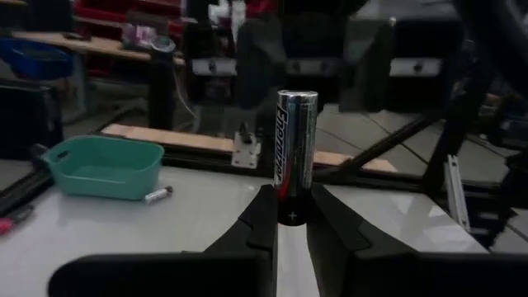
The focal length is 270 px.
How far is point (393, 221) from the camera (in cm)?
48.0
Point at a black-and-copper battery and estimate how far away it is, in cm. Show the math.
Position in the image: (295, 119)
Edge pixels: (288, 224), (298, 90)
Size in the image = sqrt((298 - 288)**2 + (224 - 90)**2) = 134 px
Real size ~ 4.9 cm
Depth = focal length * real size / size in the image = 270 * 4.9 / 134 = 9.9 cm
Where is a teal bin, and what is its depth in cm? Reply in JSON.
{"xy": [101, 166], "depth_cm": 47.1}
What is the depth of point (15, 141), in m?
1.88
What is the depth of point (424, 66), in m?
0.18
